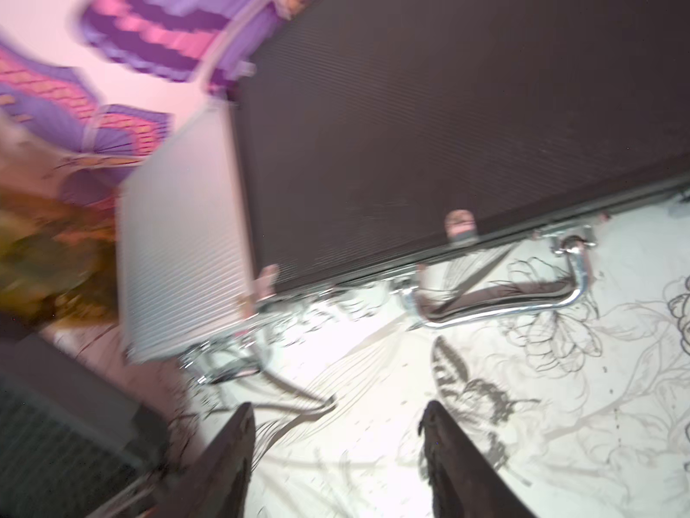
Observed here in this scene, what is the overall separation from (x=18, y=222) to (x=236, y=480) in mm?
393

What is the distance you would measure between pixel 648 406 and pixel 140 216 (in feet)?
1.429

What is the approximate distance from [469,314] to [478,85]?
0.419 ft

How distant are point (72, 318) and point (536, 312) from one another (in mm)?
497

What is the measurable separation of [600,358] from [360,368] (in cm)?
15.2

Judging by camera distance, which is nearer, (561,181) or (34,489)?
(561,181)

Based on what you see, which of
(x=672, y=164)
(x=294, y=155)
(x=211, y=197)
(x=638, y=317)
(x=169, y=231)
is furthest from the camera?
(x=169, y=231)

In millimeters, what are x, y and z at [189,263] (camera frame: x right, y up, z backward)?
(-144, -3, -265)

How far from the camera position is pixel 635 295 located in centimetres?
16.1

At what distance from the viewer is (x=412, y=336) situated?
0.218m

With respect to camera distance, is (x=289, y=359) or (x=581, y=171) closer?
(x=581, y=171)

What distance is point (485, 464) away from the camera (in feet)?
0.230

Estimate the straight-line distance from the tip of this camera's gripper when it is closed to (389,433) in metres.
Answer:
0.148

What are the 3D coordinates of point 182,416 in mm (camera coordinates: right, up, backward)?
(-197, -177, -349)

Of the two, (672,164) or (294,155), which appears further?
(294,155)

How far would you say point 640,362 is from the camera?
158mm

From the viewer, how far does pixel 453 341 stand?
0.204 meters

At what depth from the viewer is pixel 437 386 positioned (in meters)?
0.207

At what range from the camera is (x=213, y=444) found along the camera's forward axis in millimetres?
75

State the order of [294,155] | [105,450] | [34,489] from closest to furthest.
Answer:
[294,155] < [105,450] < [34,489]

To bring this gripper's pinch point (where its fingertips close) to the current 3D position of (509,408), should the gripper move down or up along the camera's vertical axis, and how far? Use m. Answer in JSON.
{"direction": "down", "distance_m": 0.037}

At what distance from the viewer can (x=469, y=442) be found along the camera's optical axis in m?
0.077

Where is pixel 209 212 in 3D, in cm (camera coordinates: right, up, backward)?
(-12.2, 3.9, -25.7)

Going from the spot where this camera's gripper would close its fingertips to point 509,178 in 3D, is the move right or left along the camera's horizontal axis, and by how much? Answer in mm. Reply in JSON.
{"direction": "right", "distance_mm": 81}

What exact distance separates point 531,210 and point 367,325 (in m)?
0.142

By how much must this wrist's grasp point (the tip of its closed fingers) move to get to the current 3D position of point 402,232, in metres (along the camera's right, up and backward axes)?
(0.034, 0.064, -0.070)

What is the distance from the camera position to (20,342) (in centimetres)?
25.3
